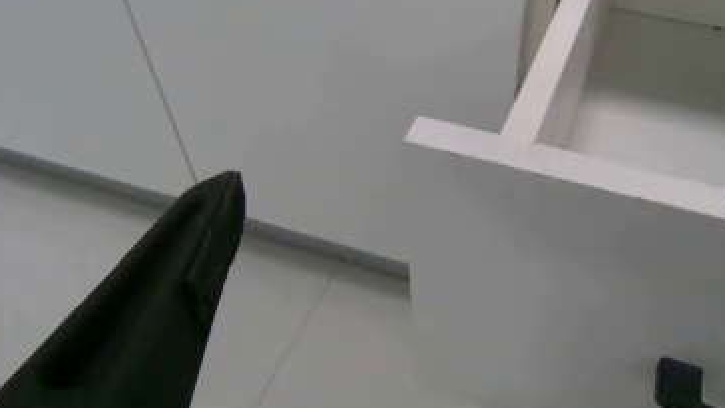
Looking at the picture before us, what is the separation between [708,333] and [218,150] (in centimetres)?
57.8

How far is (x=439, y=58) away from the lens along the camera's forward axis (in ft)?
1.795

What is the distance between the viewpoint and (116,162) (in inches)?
33.53

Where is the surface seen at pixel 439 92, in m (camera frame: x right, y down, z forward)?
(0.068, -0.097, 0.571)

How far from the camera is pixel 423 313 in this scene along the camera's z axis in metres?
0.372

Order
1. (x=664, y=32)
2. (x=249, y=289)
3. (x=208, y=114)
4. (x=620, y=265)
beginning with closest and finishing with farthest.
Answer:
(x=620, y=265) → (x=664, y=32) → (x=208, y=114) → (x=249, y=289)

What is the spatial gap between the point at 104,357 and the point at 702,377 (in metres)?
0.310

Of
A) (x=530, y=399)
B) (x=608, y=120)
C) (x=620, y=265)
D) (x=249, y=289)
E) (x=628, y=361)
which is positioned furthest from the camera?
(x=249, y=289)

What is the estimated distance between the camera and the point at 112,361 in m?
0.087

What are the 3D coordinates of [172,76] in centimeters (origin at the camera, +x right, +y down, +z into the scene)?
(-19.1, -13.0, 70.2)

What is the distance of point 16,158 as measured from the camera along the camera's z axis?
103.7 centimetres

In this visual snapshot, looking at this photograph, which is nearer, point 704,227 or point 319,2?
point 704,227

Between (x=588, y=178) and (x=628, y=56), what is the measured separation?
39.0 cm

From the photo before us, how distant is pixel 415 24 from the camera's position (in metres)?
0.536

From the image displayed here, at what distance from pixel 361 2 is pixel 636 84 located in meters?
0.253

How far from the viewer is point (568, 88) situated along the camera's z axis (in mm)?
427

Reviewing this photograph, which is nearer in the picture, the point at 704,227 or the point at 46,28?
the point at 704,227

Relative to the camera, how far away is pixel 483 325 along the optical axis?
358mm

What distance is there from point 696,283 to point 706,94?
0.350 meters

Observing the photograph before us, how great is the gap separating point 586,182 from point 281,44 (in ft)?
1.347

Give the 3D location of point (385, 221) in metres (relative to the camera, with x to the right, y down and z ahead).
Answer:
(0.026, 0.020, 0.718)

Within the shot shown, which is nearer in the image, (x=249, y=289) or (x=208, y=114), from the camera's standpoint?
(x=208, y=114)

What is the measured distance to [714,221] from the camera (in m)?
0.241
